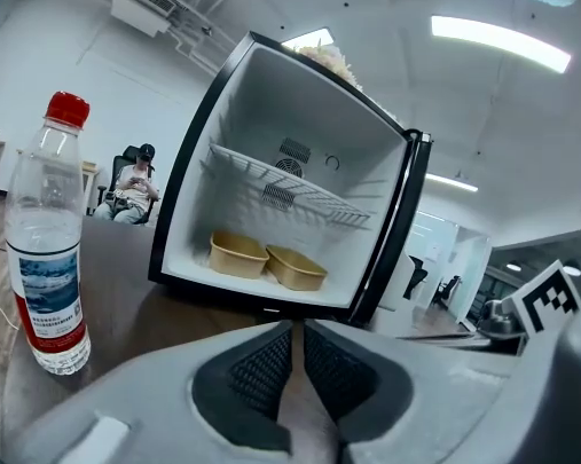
Tell me how far into the scene the point at column 419, row 134 sits, measured from the camera. Answer in a sentence.
=> Along the camera's viewing axis, the point at column 419, row 134 is 308 millimeters out.
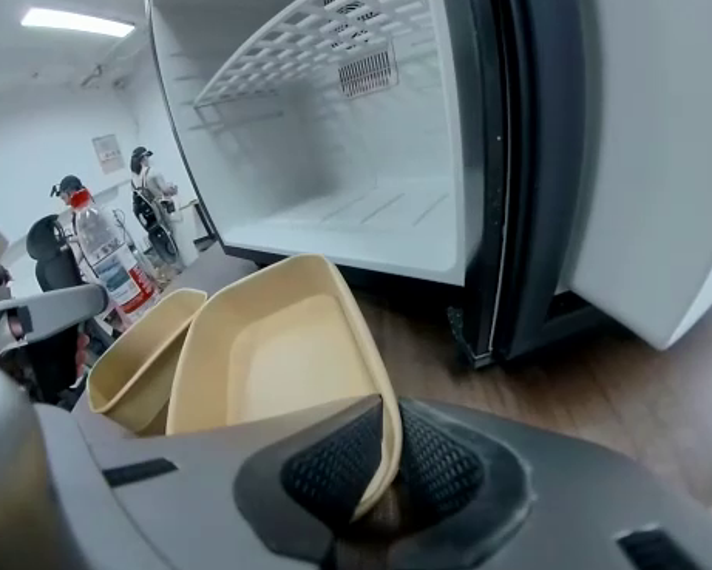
Tell me how far into the scene the point at column 402, row 366 sits, measured from the camera. Answer in a sentence.
=> Along the camera's viewing axis, the point at column 402, row 366 is 164 millimeters out.
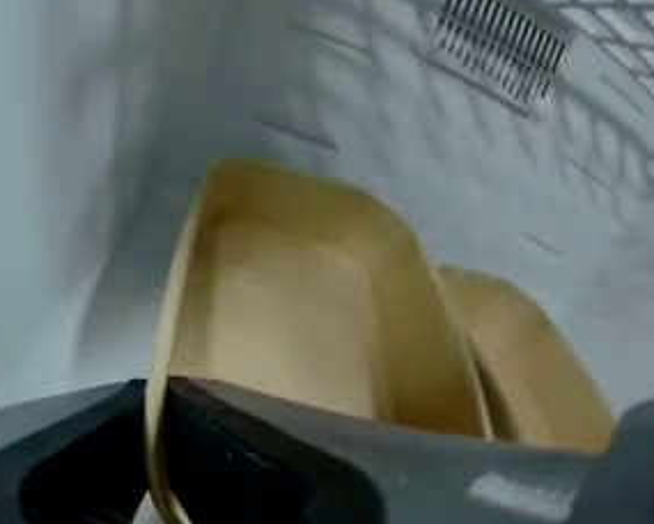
Tell me how far into the scene the point at column 265, row 125 sits, measured from the camera. Answer in a sentence.
=> Along the camera's viewing axis, the point at column 265, row 125 is 207 millimeters out.
